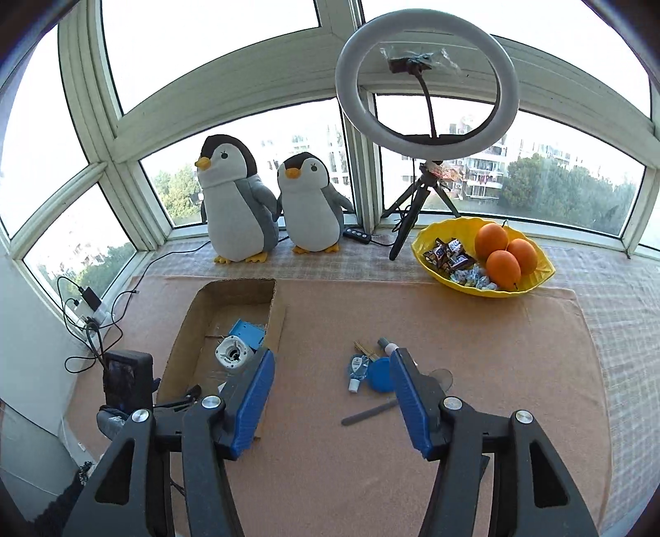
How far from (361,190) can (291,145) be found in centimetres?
19.1

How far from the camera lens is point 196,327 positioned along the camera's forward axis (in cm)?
42.3

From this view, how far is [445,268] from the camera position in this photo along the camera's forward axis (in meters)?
0.440

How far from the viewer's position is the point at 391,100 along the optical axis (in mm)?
389

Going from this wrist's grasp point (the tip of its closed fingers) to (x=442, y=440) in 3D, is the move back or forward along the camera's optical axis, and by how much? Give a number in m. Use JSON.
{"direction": "back", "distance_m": 0.064}

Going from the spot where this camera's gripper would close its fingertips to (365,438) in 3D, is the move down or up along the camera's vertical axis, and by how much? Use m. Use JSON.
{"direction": "down", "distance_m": 0.162}

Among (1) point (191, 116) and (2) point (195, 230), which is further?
(2) point (195, 230)

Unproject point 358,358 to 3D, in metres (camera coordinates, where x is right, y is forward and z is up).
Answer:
(0.039, 0.355, -0.104)

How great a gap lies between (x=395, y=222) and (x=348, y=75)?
37.4 centimetres

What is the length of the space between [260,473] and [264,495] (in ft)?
0.112

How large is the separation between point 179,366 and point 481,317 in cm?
52.0

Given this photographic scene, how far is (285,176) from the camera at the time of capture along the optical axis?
44.7cm

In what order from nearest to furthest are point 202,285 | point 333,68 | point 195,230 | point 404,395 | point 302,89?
point 404,395
point 333,68
point 302,89
point 202,285
point 195,230

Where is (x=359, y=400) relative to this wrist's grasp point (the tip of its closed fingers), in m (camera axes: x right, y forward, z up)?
(0.038, 0.199, -0.123)

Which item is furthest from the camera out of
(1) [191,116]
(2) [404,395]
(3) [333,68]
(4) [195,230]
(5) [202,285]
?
(4) [195,230]

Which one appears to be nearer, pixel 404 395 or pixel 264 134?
pixel 404 395

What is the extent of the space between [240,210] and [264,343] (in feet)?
0.995

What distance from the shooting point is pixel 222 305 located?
0.485 metres

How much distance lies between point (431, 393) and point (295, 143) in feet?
1.821

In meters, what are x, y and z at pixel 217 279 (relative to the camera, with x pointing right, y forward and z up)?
(-0.268, 0.557, 0.016)

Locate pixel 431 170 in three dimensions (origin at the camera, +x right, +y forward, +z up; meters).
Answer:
(0.172, 0.381, 0.197)

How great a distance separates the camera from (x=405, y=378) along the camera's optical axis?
3.72 inches

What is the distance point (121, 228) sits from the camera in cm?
62.4

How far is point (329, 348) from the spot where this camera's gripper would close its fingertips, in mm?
272

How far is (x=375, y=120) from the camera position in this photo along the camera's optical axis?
321 millimetres

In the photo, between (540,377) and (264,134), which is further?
(264,134)

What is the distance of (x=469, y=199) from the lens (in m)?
0.521
